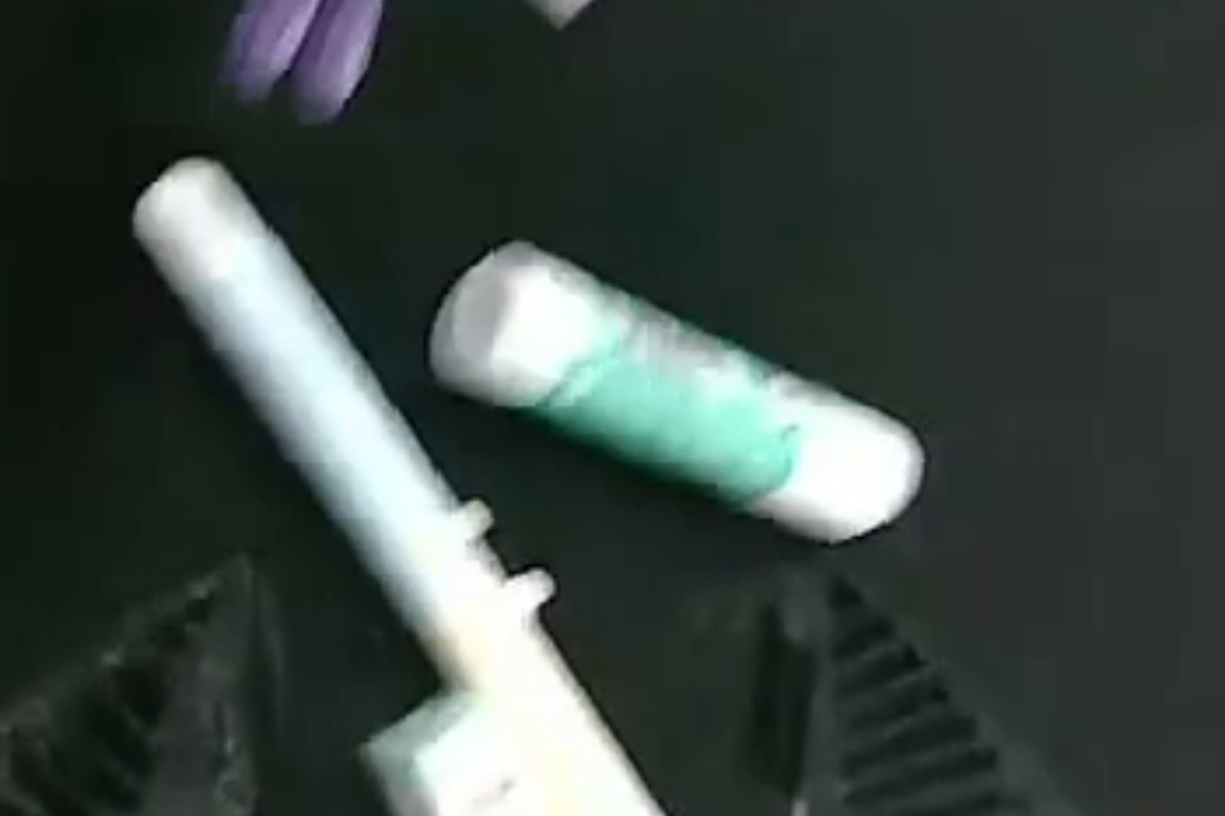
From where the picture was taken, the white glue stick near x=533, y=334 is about 24 centimeters away.
